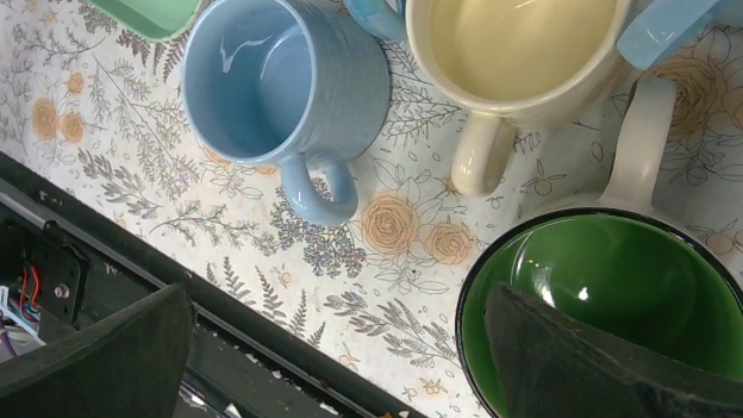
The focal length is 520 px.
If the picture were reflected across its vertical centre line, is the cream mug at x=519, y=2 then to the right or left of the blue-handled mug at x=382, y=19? left
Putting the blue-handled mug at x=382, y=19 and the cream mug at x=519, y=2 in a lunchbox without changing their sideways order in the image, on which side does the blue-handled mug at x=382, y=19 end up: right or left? left
